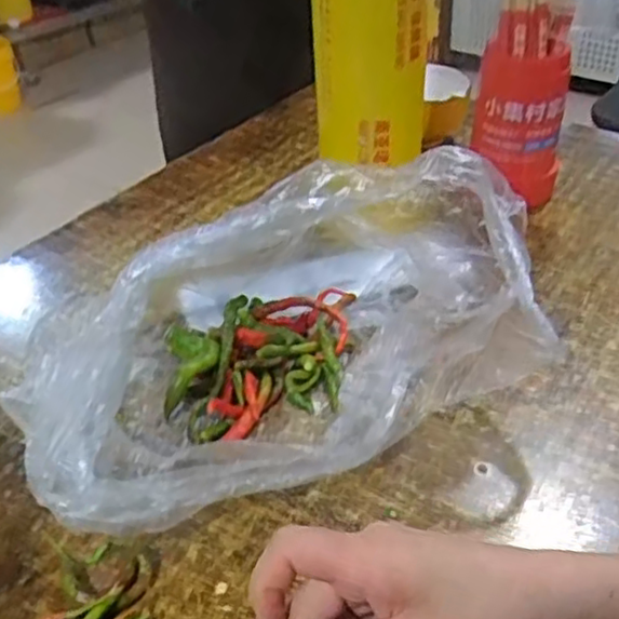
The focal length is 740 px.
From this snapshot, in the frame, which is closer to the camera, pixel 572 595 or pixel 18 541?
pixel 572 595

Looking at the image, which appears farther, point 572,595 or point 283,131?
point 283,131

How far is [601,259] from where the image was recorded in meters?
0.681

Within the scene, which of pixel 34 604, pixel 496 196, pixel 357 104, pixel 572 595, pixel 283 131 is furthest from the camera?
pixel 283 131

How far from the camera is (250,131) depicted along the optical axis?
36.78 inches

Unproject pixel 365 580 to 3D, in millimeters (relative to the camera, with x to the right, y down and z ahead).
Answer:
(24, 117, 304)

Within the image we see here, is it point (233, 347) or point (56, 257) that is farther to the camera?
point (56, 257)

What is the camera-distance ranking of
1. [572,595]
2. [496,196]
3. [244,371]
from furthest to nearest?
[244,371], [496,196], [572,595]

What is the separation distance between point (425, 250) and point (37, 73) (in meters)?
2.282

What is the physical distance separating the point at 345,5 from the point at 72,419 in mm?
394

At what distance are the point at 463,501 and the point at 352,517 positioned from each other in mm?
76

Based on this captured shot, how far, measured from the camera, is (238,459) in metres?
0.472

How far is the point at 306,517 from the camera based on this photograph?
471 mm

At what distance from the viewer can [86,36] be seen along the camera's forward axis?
2.505 metres

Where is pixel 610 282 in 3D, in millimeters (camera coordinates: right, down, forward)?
(272, -23, 657)

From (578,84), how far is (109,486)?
6.674 feet

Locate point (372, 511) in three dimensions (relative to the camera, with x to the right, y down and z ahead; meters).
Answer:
(0.042, 0.135, 0.475)

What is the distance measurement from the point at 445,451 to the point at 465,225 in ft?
0.523

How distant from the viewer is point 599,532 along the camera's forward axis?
0.448m

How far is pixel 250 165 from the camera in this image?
0.871 metres

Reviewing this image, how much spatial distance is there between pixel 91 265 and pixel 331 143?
25.4cm

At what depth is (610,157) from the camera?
81.8cm

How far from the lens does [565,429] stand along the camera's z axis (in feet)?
1.718
